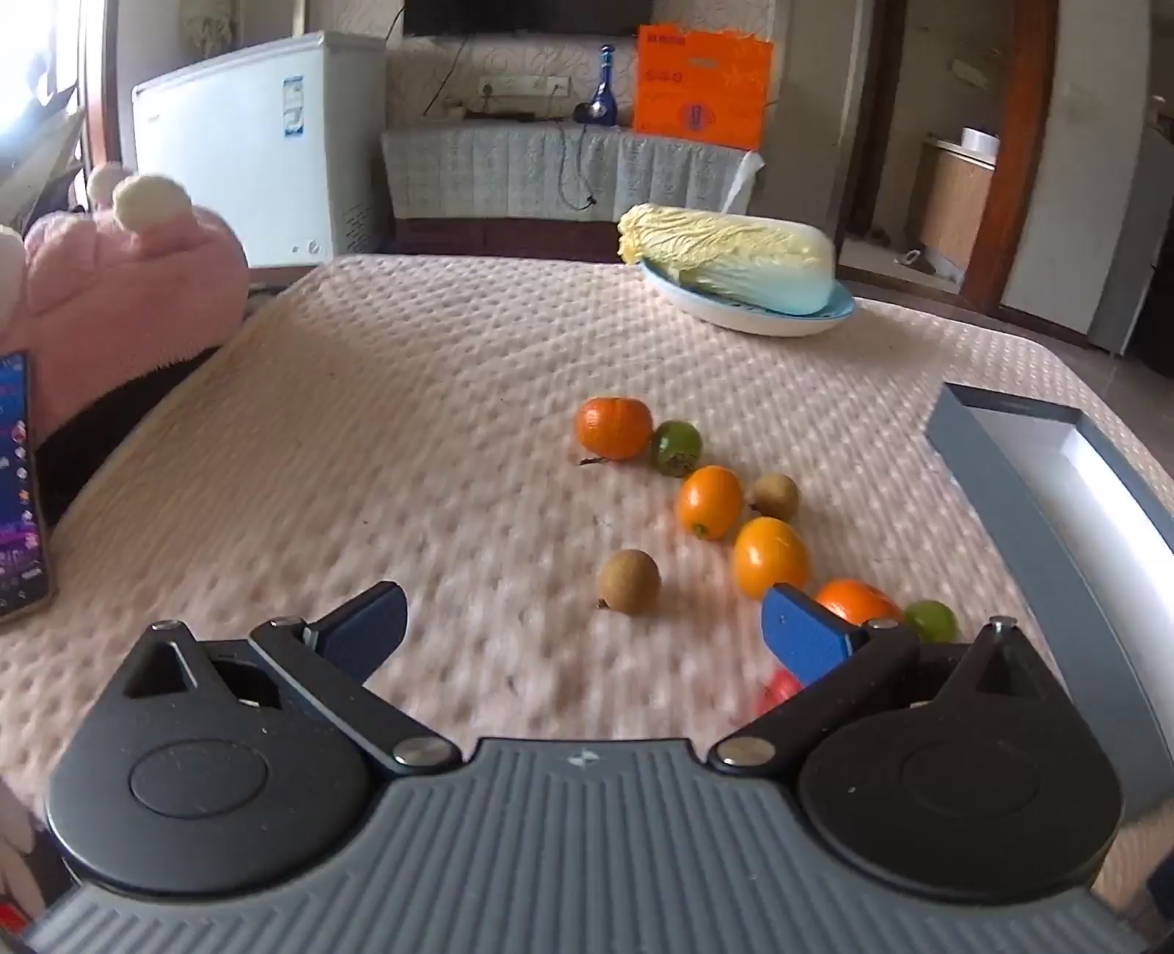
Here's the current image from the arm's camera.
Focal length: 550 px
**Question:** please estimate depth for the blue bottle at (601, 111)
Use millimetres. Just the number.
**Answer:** 1618

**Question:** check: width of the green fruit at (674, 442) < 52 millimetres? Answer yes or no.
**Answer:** yes

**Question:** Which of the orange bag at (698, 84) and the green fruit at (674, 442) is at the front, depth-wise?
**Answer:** green fruit

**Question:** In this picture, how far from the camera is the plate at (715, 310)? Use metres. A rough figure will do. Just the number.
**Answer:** 0.40

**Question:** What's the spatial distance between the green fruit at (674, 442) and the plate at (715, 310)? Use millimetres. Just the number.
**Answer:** 179

